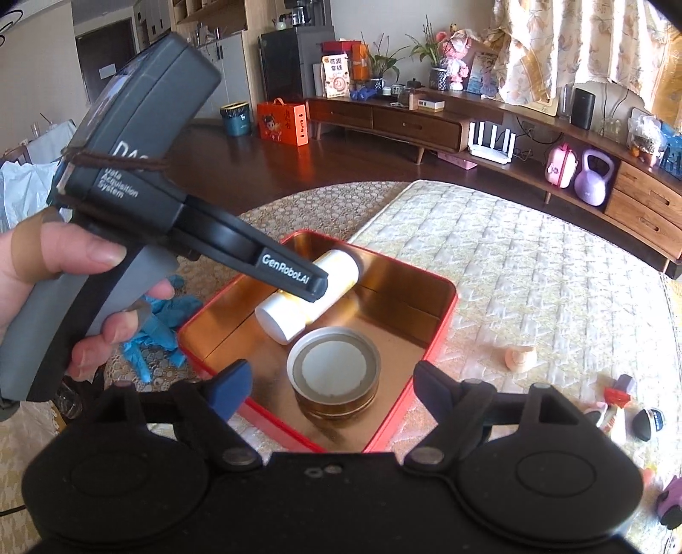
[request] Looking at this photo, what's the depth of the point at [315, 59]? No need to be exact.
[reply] 72 in
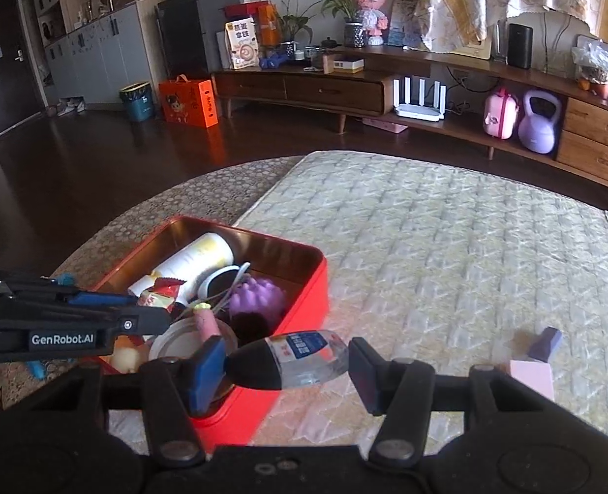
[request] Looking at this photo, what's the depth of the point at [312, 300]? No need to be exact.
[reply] 12 in
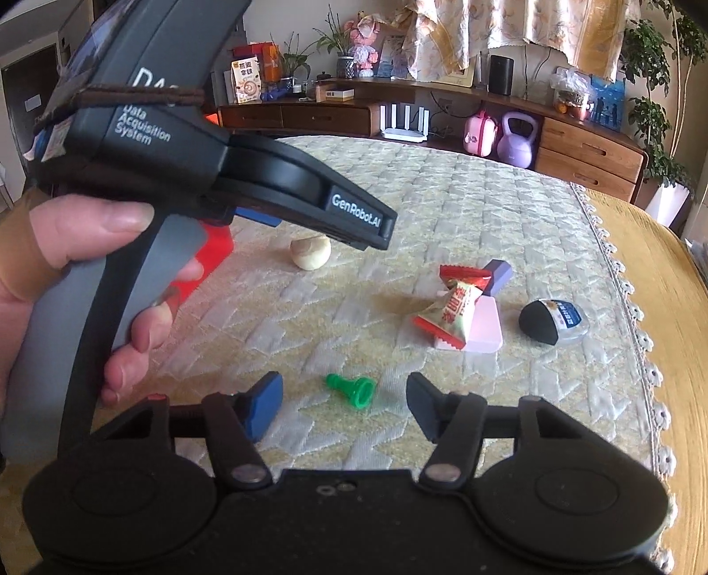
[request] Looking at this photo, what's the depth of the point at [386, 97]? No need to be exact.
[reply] 59 in
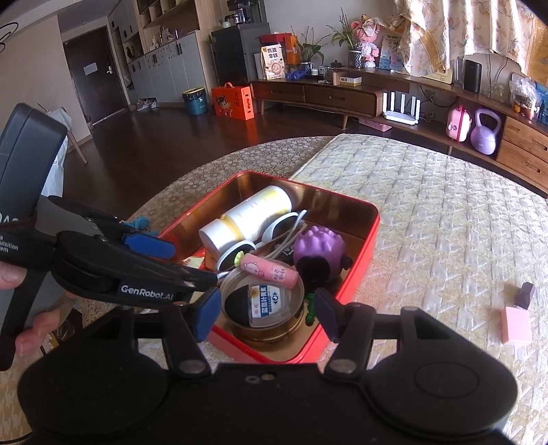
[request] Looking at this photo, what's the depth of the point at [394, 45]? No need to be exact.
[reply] 49 in
